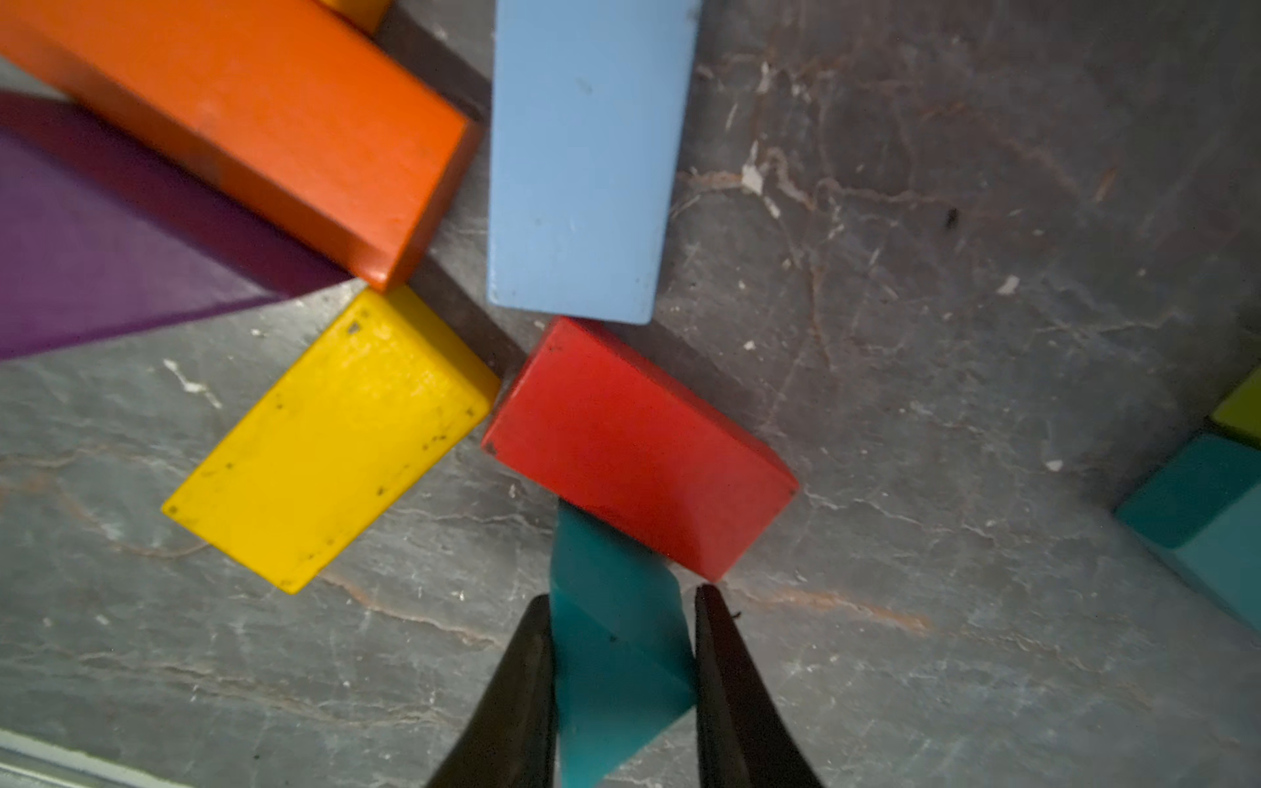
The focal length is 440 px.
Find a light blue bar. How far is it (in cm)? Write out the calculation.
Location: (593, 61)
Endpoints: (491, 149), (676, 162)
Size in the image = √((676 − 491)² + (162 − 149)²) = 185 px
Real size ≈ 2.8 cm
Depth = focal length × real size / size in the image = 440 × 2.8 / 185 = 6.7 cm
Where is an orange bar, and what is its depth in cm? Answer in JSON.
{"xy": [256, 88], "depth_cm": 6.0}
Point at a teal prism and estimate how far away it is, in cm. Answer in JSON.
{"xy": [597, 633], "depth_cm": 7.5}
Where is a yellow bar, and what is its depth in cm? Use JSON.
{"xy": [383, 395], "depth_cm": 7.9}
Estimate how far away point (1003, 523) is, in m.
0.12
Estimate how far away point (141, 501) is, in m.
0.10
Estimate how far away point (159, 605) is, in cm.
10.6
